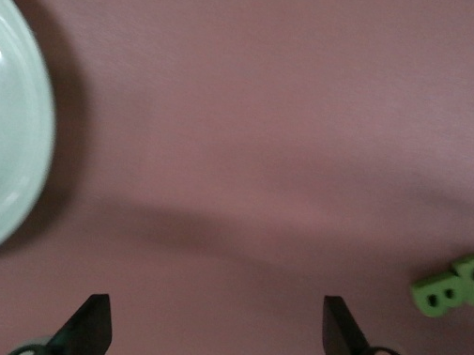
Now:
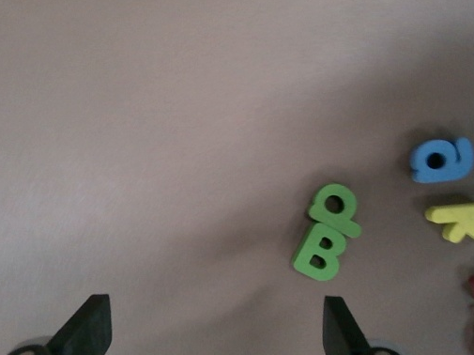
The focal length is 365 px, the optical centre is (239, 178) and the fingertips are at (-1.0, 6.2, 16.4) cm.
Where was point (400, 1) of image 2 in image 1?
out of view
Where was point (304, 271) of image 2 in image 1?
[416, 300]
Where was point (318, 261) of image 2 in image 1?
[430, 299]
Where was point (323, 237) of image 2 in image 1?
[450, 288]
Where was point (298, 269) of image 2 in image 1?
[413, 295]
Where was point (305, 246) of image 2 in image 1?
[432, 284]
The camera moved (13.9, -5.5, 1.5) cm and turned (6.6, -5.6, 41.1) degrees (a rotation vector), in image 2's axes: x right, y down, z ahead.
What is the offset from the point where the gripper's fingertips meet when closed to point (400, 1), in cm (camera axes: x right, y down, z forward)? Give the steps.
Match in image 1: out of view, so can't triangulate
Estimated depth ~ 20.6 cm
Right of the camera ~ 9.2 cm
Down from the camera ~ -10.1 cm
From the fingertips = (right, down, depth) - fingertips = (9.2, -10.1, 20.6) - (-1.0, 6.2, 16.4) = (10.2, -16.3, 4.2) cm
Would closing now pinch that exact spot? no
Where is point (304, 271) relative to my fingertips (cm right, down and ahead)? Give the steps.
Match in image 1: (416, 300)
Lens distortion: small
Corrected for the turn = (416, 300) rotated by (-6.6, 5.6, -41.1) degrees = (521, 179)
Shift in x = 521 - 304 = 217 px
Pixels from centre = 521 - 239 = 282 px
Depth = (focal length * move right - pixels from centre * move ahead) / shift = (365 * 13.9 - 282 * 1.5) / 217 = (5073.5 - 423) / 217 = 4650.5 / 217 = 21.4 cm
Right of the camera = (x - centre x) * depth / focal length = (304 - 239) * 21.4 / 365 = 3.8 cm
Down from the camera = (y - centre y) * depth / focal length = (271 - 178) * 21.4 / 365 = 5.5 cm
From the fingertips = (right, down, depth) - fingertips = (3.8, 5.5, 21.4) - (-1.0, 6.2, 16.4) = (4.8, -0.7, 5.0) cm
Would closing now pinch that exact spot? no
